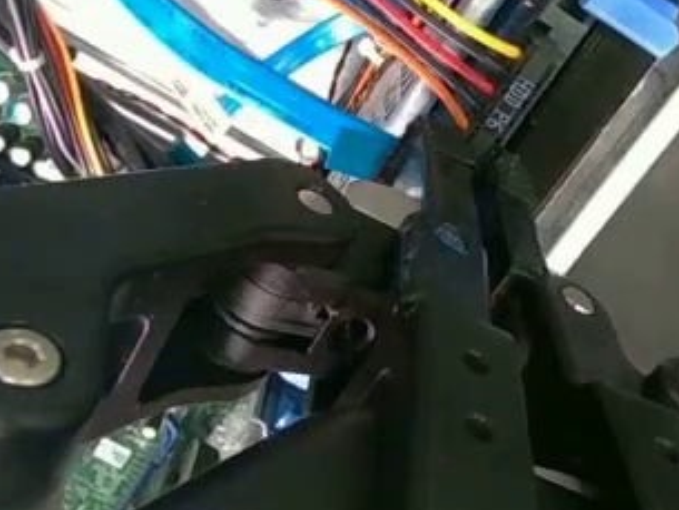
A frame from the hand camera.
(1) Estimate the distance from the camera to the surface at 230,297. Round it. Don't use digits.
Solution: eleven centimetres
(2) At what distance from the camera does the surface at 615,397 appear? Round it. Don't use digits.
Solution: ten centimetres
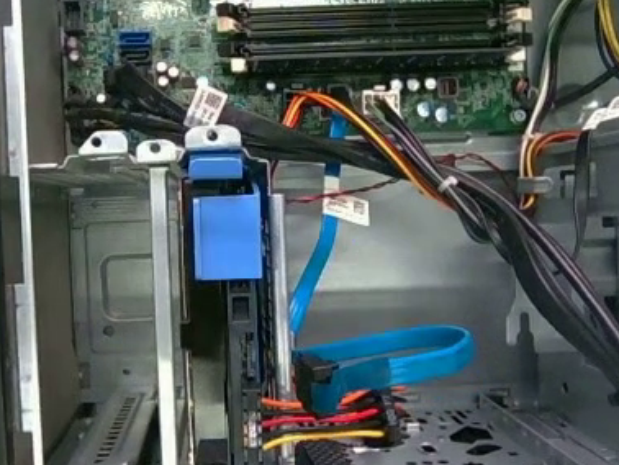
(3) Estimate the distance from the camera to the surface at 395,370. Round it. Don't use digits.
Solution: eighteen centimetres
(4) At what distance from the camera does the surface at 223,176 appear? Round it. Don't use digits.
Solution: twenty centimetres
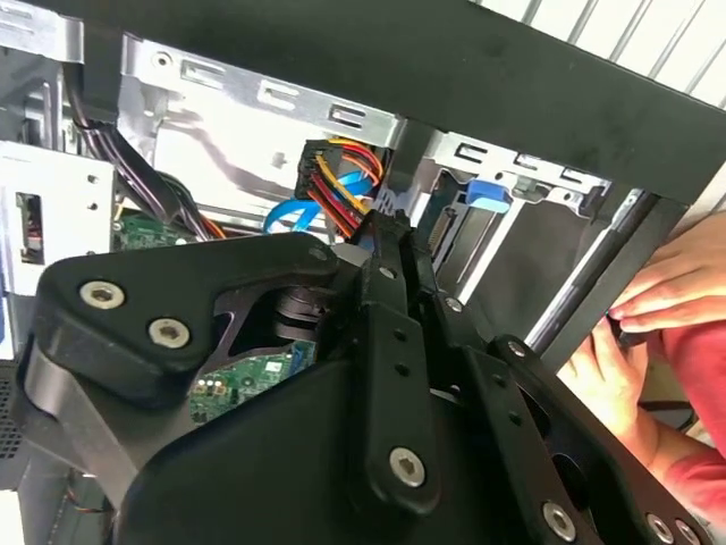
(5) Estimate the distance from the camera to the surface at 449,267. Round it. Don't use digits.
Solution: twenty-one centimetres
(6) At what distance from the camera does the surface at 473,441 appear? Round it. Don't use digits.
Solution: eight centimetres
